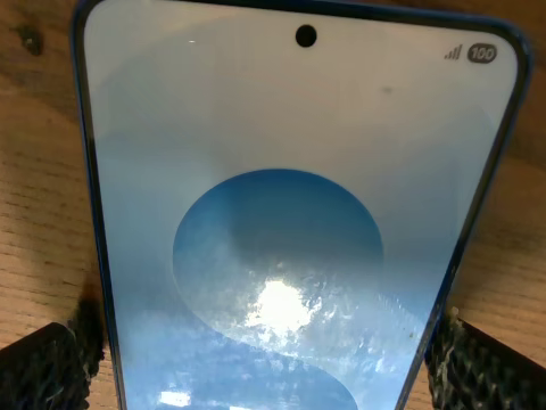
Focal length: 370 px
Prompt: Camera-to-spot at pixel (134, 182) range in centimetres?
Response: about 7.1 cm

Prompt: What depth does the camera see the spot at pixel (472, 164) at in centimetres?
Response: about 7.1 cm

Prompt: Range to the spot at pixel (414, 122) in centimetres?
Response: about 6.7 cm

